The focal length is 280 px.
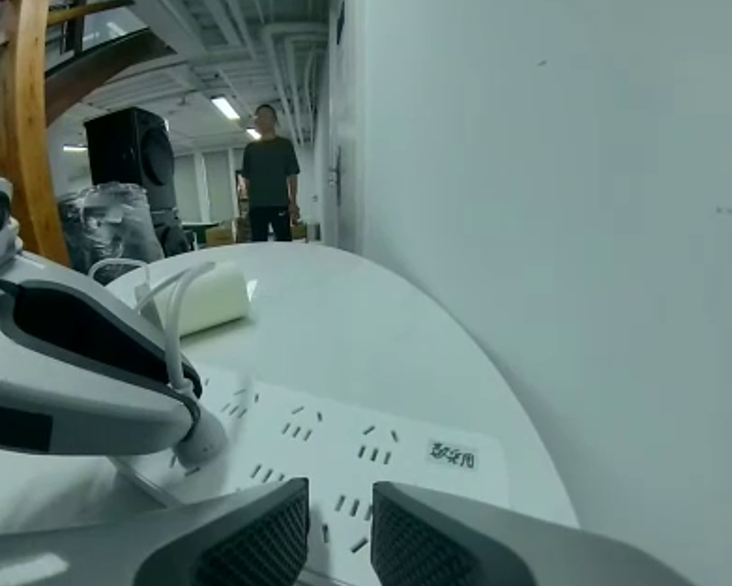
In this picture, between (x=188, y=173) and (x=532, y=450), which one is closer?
(x=532, y=450)

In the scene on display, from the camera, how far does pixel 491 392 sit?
0.209m

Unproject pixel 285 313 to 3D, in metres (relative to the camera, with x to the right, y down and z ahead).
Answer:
(-0.097, 0.023, 0.336)

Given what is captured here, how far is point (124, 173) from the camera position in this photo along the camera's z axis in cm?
165.6

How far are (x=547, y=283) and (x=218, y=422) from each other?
234 mm

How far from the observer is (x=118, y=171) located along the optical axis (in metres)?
1.642

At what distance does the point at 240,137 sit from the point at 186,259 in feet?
13.315

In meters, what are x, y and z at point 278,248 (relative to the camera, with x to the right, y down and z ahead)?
(-0.227, -0.122, 0.732)

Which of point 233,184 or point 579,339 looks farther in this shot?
point 233,184

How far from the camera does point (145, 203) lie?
1.460 meters

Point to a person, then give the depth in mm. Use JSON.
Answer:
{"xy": [266, 165], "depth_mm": 2118}

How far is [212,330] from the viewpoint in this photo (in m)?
0.293

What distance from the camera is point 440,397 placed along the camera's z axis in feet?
0.664

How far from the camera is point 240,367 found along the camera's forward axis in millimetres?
230

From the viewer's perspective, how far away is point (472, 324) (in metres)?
0.296

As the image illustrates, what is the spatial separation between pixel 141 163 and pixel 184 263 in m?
1.804

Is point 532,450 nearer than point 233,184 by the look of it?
Yes

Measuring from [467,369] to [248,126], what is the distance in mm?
4699
